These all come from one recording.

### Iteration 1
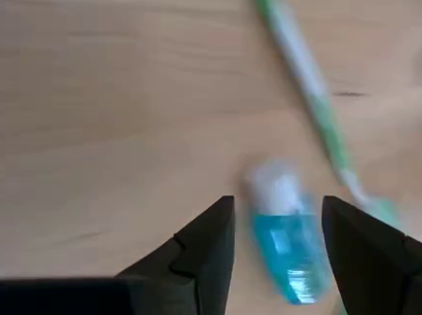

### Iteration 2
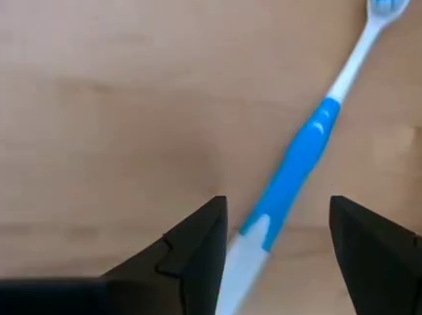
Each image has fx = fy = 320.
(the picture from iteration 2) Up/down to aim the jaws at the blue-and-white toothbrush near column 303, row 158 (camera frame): up
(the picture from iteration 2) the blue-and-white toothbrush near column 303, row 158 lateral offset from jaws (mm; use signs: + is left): -8
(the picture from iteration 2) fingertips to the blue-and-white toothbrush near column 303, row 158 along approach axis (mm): 15
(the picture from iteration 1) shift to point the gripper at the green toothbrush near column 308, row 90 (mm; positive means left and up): (-21, +27)
